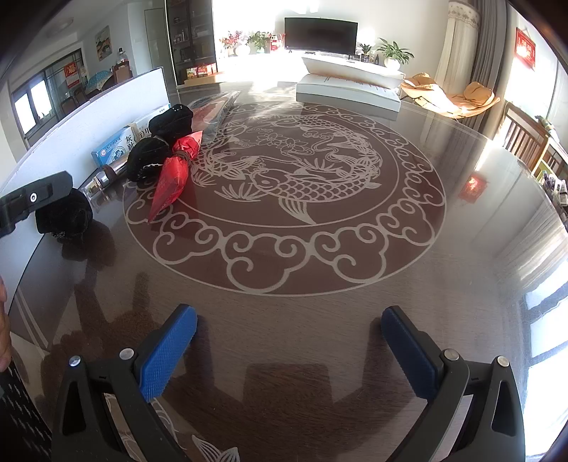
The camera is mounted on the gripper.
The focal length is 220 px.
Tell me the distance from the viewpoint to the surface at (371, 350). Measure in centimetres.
10.3 cm
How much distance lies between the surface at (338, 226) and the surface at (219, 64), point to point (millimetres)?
3343 mm
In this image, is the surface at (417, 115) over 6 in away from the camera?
yes
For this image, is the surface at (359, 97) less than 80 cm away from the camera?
yes
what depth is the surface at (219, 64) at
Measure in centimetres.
215.6 cm
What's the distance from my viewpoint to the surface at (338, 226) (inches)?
6.0 in
